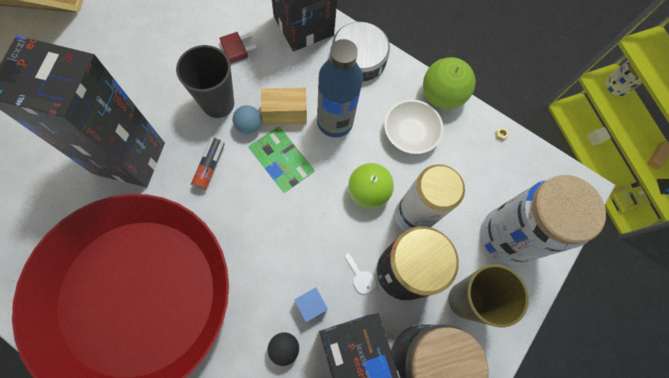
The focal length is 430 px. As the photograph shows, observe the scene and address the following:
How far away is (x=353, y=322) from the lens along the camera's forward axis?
451mm

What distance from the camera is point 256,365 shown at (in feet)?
1.710

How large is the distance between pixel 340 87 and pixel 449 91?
17.4 centimetres

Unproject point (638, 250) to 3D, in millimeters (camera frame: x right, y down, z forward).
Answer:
(1104, 222, 1569)

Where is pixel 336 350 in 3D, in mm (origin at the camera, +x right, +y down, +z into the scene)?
(2, 166, 442)

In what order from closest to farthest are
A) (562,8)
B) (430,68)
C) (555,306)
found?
(430,68), (555,306), (562,8)

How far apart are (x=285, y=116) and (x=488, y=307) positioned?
36.2 cm

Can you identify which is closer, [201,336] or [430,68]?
[201,336]

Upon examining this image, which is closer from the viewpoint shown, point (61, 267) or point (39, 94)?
point (39, 94)

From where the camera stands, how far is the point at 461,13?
1.841 m

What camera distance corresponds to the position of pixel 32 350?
1.577ft

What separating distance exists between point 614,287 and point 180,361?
155.6cm

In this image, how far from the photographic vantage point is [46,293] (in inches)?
20.30

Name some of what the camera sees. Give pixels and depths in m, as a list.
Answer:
- can (368, 47): 0.624 m
- charger (236, 46): 0.637 m
- battery (207, 164): 0.573 m
- key (361, 277): 0.556 m

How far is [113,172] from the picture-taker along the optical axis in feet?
1.768

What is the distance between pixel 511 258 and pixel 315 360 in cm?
27.4

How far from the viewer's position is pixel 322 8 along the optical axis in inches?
23.43

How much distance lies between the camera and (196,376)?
20.24 inches
